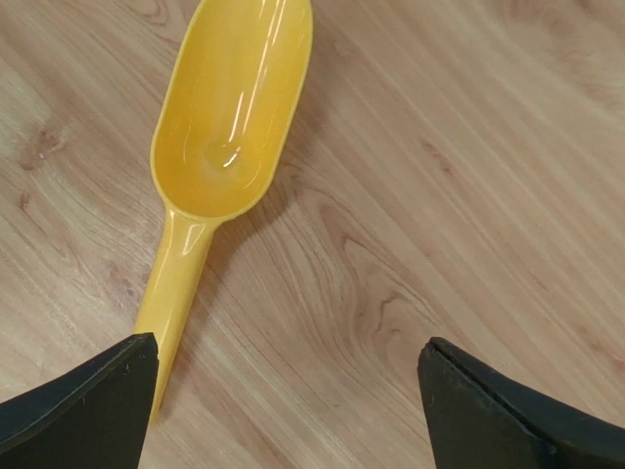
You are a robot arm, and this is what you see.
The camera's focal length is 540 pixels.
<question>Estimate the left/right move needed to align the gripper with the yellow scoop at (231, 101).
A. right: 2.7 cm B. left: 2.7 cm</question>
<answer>B.</answer>
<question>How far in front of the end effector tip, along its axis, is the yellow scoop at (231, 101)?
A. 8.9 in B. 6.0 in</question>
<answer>B.</answer>
